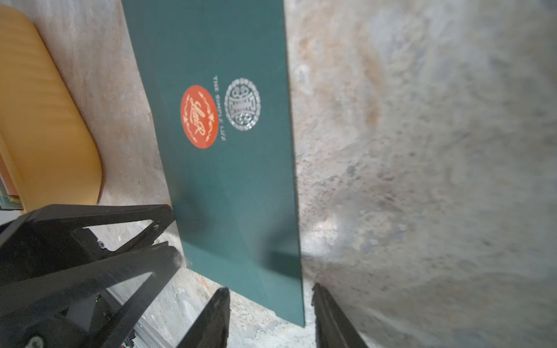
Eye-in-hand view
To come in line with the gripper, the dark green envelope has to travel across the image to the right.
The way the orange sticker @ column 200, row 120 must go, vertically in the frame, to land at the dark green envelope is up.
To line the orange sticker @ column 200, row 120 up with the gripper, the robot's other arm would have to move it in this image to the right.
